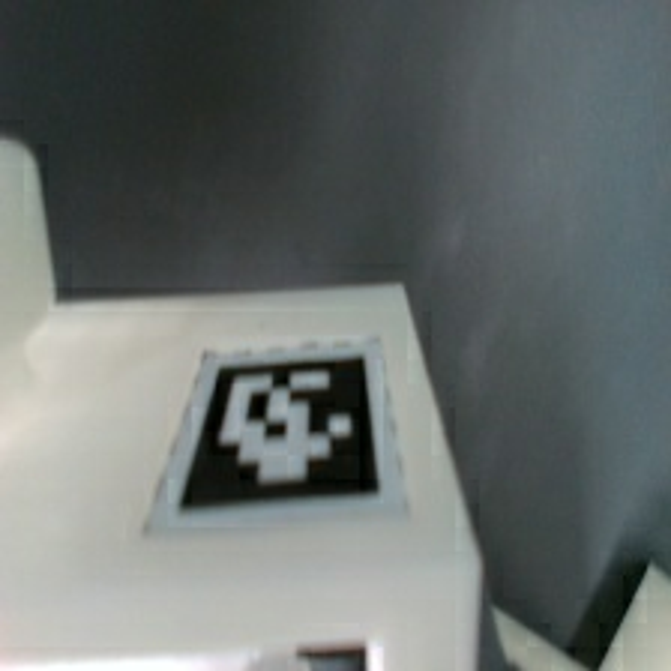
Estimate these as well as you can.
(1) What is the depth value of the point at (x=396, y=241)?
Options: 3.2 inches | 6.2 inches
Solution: 6.2 inches
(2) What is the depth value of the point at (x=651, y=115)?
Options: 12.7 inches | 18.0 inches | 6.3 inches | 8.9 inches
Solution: 6.3 inches
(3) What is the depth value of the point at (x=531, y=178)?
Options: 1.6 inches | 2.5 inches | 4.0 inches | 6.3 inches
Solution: 6.3 inches
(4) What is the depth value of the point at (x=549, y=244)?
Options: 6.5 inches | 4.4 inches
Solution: 6.5 inches
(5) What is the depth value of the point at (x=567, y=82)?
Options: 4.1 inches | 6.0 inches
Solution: 6.0 inches
